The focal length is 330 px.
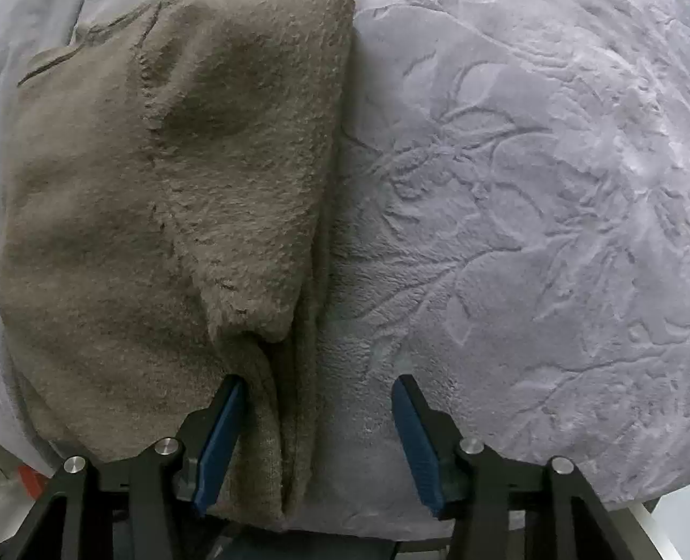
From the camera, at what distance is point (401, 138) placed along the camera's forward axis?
0.387ft

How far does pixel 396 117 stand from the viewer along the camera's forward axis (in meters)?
0.12

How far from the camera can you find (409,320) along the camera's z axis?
0.391 ft

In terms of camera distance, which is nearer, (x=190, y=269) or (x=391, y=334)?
(x=190, y=269)

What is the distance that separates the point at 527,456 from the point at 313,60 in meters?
0.18

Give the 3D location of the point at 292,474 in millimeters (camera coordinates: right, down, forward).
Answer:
(-18, 72, 105)

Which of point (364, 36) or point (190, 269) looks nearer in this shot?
point (190, 269)

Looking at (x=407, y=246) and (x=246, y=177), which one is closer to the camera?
(x=246, y=177)

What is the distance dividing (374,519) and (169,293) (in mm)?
137

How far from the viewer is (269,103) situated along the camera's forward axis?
0.10 m

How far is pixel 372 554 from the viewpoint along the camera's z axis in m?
0.16

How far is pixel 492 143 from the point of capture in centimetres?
11.3

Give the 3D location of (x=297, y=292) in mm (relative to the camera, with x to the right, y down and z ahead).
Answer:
(-14, 4, 98)

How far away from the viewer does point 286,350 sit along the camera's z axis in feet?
0.35

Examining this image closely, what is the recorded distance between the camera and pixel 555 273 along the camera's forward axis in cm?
11.1

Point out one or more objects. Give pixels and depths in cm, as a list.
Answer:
- brown fleece garment (156, 202): 9.9 cm
- grey plush blanket (540, 202): 11.1 cm

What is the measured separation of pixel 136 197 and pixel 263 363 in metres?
0.08

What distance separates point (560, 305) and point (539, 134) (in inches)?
2.75
